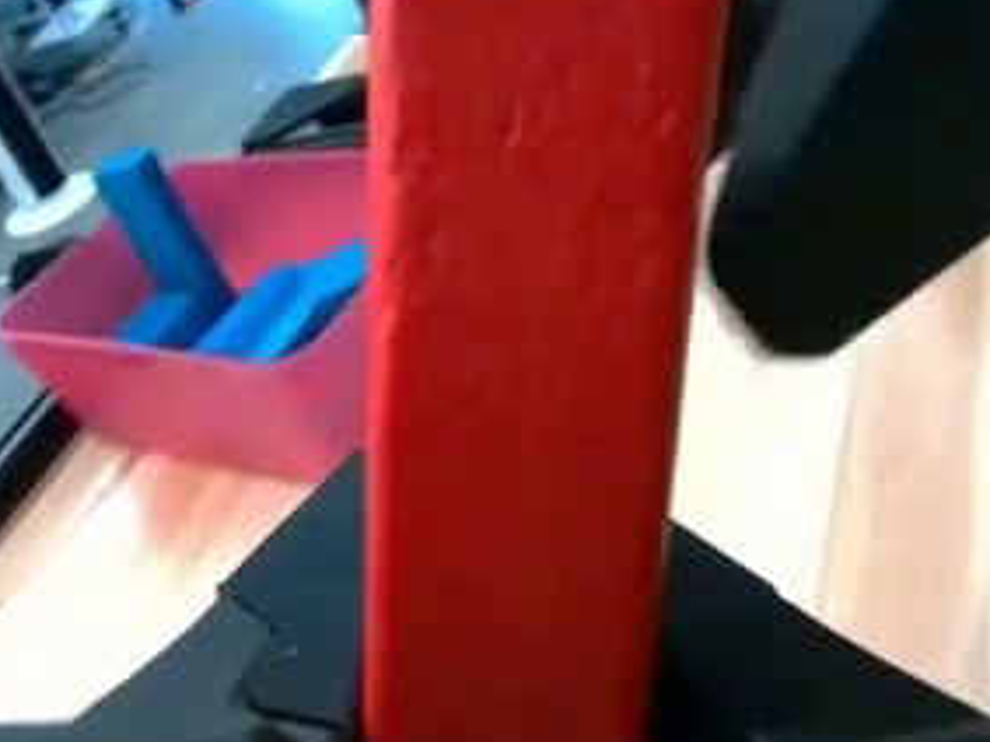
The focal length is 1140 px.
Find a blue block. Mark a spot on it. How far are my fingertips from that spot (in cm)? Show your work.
Where the fingertips would meet: pixel (468, 509), depth ≈ 11.0 cm
Blue block: pixel (131, 180), depth ≈ 48.3 cm
Ahead = object depth - fingertip depth = 48.3 - 11.0 = 37.3 cm
Right of the fingertips ≈ -10.9 cm
Down from the fingertips ≈ -7.5 cm
Distance = √(ahead² + right² + down²) = √(37.3² + (-10.9)² + (-7.5)²) = 39.6 cm
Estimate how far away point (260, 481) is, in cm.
42.7
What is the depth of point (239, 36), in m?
3.52
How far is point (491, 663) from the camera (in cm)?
6.1
